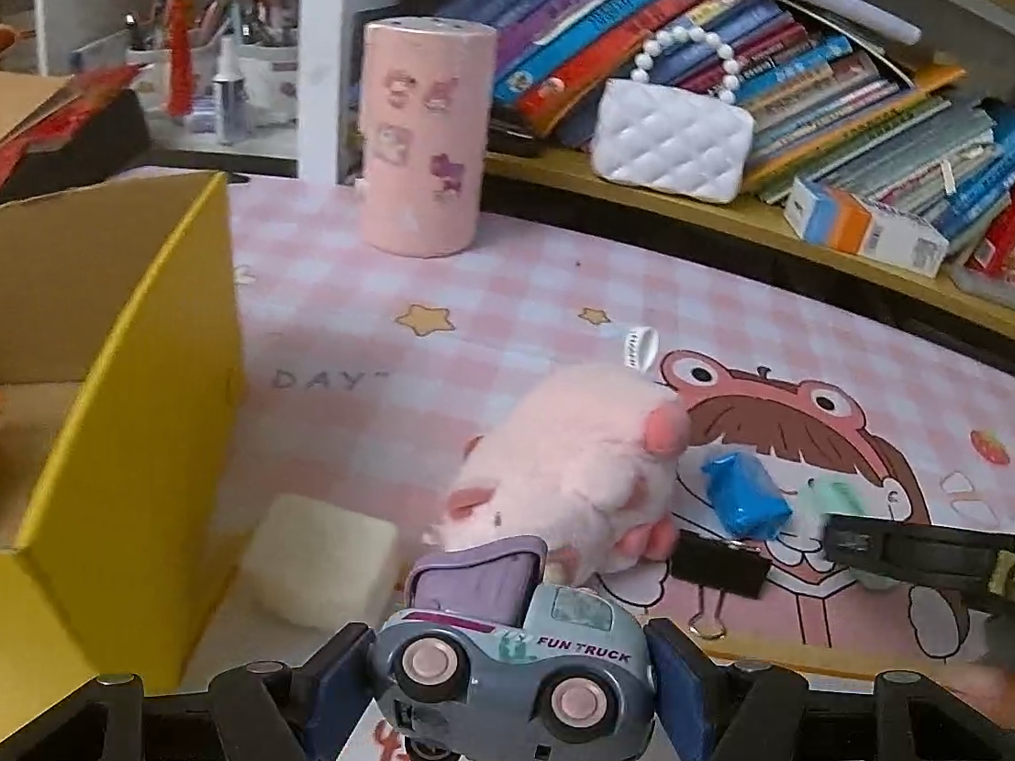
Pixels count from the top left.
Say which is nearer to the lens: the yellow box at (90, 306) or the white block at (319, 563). the white block
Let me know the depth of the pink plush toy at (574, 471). 24.2 centimetres
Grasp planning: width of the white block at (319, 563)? 5.5 centimetres
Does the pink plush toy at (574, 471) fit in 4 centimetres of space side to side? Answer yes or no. no
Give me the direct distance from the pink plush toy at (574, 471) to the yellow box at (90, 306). 25.3 centimetres
